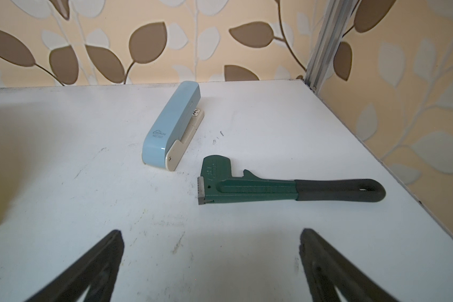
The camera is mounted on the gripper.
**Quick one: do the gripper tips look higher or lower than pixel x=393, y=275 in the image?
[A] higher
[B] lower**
[A] higher

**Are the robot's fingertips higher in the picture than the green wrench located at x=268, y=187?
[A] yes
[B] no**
[B] no

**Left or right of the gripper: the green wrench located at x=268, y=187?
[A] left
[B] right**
[B] right

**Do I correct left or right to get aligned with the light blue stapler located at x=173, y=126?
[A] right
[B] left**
[B] left

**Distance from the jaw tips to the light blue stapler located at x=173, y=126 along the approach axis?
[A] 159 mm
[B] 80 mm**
[A] 159 mm

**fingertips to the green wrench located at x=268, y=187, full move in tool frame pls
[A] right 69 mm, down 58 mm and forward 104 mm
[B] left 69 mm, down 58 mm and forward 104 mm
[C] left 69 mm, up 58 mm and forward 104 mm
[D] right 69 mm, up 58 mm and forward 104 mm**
[A] right 69 mm, down 58 mm and forward 104 mm

